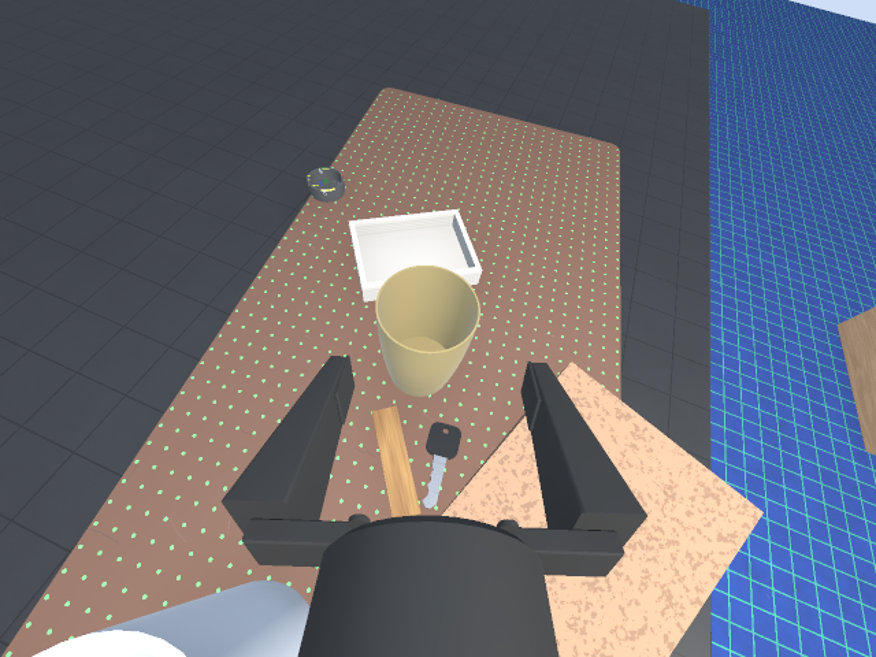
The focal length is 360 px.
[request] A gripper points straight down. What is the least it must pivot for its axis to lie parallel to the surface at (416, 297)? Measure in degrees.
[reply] 3°
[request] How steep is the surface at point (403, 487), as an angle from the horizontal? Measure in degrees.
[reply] 0°
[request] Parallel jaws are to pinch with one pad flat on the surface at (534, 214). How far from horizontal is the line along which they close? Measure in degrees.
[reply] 90°
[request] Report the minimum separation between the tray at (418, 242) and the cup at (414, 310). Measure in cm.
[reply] 4 centimeters
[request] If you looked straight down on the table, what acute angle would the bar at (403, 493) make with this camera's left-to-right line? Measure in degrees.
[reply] 74°
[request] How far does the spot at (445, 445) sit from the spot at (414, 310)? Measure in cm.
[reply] 9 centimeters
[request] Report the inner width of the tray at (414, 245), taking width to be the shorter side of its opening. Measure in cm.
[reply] 6 centimeters
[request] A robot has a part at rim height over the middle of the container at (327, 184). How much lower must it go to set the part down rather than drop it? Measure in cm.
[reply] 1 centimeter
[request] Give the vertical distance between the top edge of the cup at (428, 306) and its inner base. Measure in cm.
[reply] 7 centimeters
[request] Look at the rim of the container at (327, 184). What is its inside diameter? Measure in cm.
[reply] 3 centimeters
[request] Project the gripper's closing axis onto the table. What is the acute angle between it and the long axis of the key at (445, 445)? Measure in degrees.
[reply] 78°
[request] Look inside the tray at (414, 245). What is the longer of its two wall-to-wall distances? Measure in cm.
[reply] 8 centimeters
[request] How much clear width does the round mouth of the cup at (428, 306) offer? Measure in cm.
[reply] 5 centimeters
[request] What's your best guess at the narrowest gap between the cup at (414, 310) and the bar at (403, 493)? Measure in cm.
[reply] 1 centimeter
